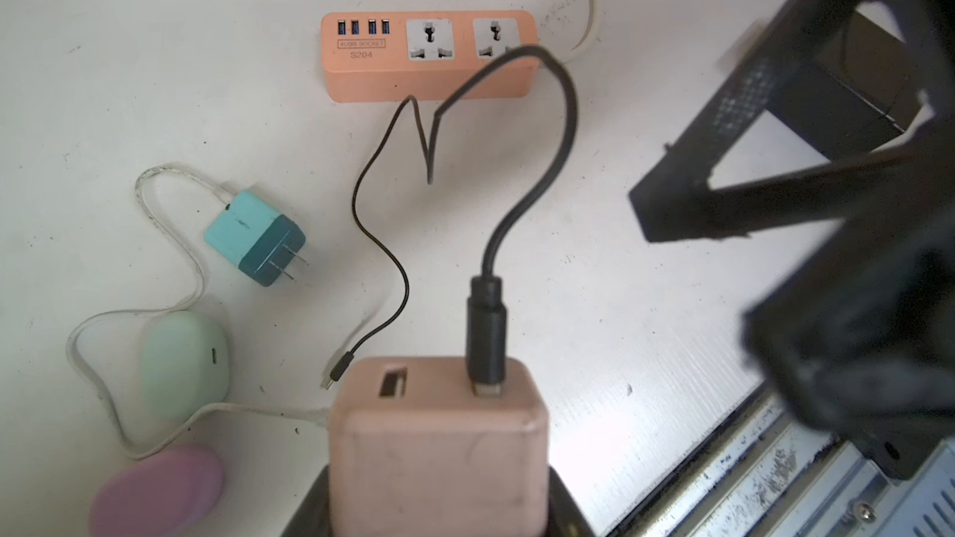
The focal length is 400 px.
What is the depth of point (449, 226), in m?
0.278
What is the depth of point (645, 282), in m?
0.276
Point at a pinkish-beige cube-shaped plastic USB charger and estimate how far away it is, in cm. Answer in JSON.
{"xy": [439, 453], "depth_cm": 6.9}
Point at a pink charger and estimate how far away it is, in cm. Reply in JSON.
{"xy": [162, 493], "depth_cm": 20.5}
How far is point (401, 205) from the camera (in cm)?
28.0
